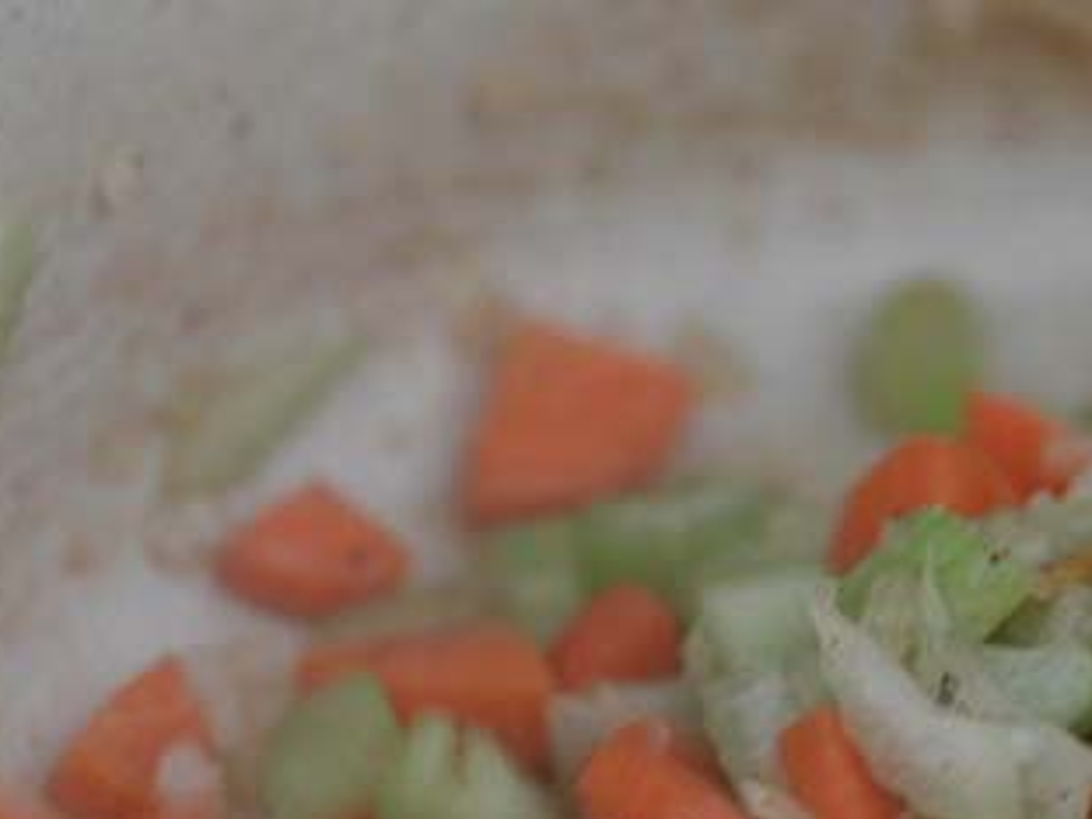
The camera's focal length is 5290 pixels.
Question: What's the z-distance of the diced celery near (922, 736) from the camera? Use cm. Just the number.
Answer: 34.2

Question: Does the diced carrot near (456, 680) fall at a range of less than 90 centimetres from the camera? True or false?
Answer: True

Question: Range to the point at (824, 96)? Use cm. Just the number.
Answer: 40.9

Question: How far from the point at (995, 596) is the diced carrot near (456, 680)? Use cm. Just the number.
Answer: 4.0

Question: Find the depth of the point at (768, 624). Use cm. Just the number.
Answer: 36.4

Question: distance the point at (194, 211) and the point at (824, 96)
Use cm. Just the number.
Answer: 5.6

Question: Would the point at (995, 596) be more than 60 centimetres from the camera in this shot? True or false?
Answer: False

